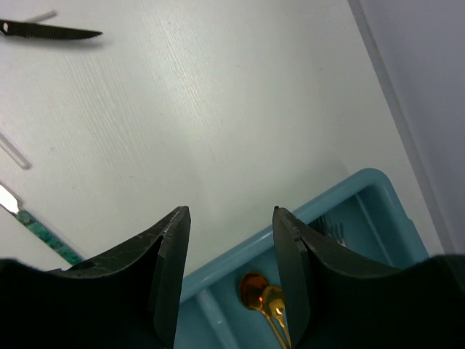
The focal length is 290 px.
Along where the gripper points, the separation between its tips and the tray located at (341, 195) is 11 cm.
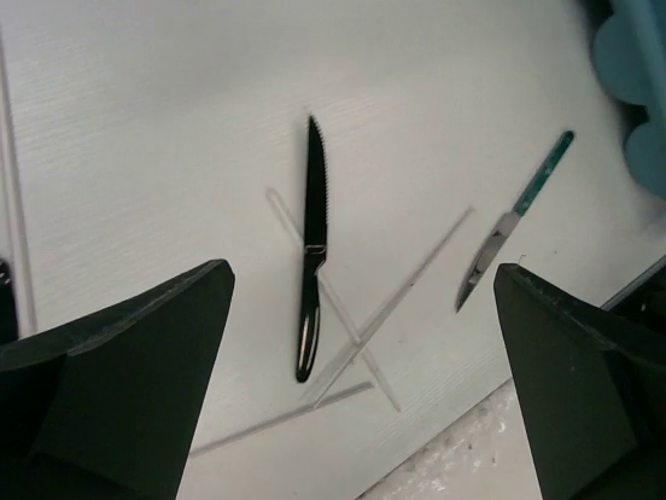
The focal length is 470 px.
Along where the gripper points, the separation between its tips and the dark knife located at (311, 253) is 14 cm.
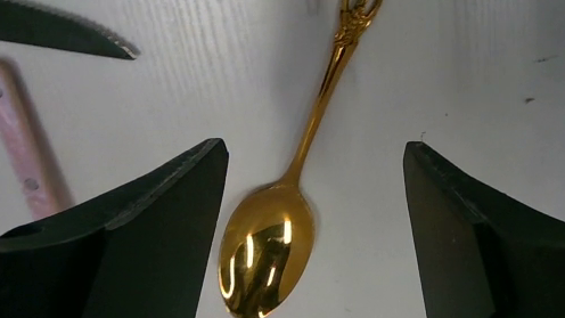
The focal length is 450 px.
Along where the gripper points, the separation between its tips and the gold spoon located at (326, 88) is 4 cm.
